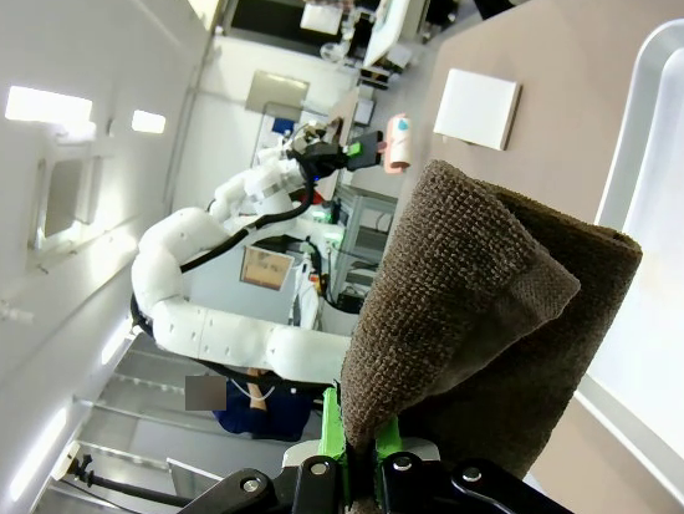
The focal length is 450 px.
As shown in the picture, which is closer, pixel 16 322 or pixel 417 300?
pixel 417 300

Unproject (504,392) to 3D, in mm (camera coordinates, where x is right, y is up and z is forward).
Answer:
(49, -40, 127)

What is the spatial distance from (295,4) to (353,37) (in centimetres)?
122.9

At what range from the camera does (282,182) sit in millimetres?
1136

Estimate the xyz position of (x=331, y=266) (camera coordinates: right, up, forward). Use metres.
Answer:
(-0.057, -0.053, 2.457)

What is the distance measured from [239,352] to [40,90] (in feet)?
7.620

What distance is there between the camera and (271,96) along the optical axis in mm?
5647

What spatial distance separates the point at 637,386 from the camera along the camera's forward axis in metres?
0.313

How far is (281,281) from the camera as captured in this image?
343.5cm

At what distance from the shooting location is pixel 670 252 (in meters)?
0.307

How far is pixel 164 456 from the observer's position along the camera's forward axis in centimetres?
342.2

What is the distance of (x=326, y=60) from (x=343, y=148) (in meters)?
5.116

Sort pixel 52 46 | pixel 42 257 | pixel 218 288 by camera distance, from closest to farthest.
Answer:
pixel 52 46, pixel 42 257, pixel 218 288

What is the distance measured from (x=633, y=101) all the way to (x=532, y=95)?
0.248 meters

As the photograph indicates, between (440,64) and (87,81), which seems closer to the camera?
(440,64)

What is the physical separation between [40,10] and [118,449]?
3334 mm

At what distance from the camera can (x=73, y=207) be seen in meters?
2.917

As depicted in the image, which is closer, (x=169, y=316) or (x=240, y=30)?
(x=169, y=316)

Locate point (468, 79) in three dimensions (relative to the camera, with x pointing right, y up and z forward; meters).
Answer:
(0.195, 0.278, 0.655)

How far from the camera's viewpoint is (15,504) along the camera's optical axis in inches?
82.85

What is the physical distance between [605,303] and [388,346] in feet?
0.214

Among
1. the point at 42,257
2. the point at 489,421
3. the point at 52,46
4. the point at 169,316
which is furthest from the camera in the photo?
the point at 42,257

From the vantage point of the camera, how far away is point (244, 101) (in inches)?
220.31
